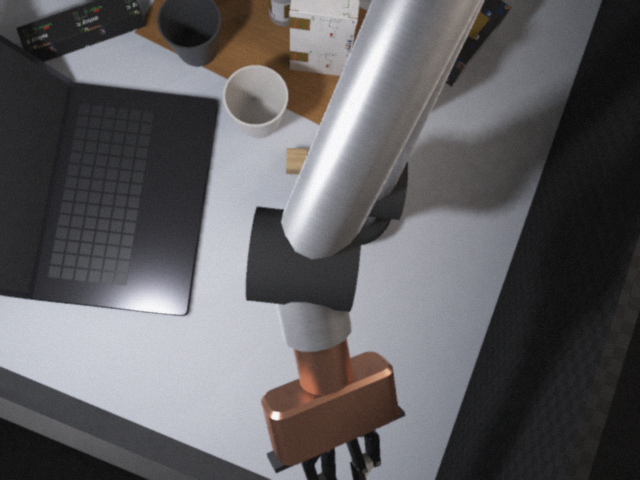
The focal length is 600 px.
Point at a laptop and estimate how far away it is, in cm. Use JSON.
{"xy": [99, 189], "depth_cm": 88.7}
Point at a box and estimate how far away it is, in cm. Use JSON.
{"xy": [80, 28], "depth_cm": 89.9}
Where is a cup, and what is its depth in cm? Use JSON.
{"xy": [191, 29], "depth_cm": 94.2}
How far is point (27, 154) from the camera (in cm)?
83.7
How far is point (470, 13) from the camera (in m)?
0.356
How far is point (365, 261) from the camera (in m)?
0.899
